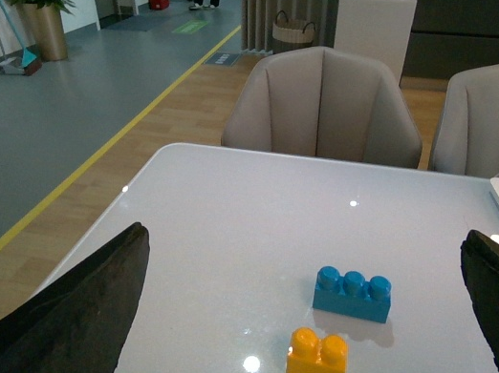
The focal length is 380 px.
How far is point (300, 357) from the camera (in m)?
0.39
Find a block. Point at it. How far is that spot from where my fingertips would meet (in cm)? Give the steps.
Where the fingertips would meet: pixel (301, 239), depth: about 10.2 cm
Block: pixel (318, 361), depth: about 39.1 cm
Forward = object depth - fingertip depth = 39.1 - 10.2 = 28.9 cm
Right of the fingertips: about 4.4 cm
Down from the fingertips: about 18.7 cm
Distance = sqrt(forward^2 + right^2 + down^2) = sqrt(28.9^2 + 4.4^2 + 18.7^2) = 34.7 cm
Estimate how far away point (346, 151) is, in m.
0.91
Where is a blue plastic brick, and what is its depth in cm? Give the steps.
Pixel: (348, 296)
Opposite edges: (316, 286), (390, 301)
Apparent span = sqrt((390 - 316)^2 + (301 - 286)^2) = 76 px
Actual span: about 9.0 cm
Depth = focal length * actual span / apparent span = 380 * 9.0 / 76 = 45.0 cm
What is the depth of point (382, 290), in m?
0.45
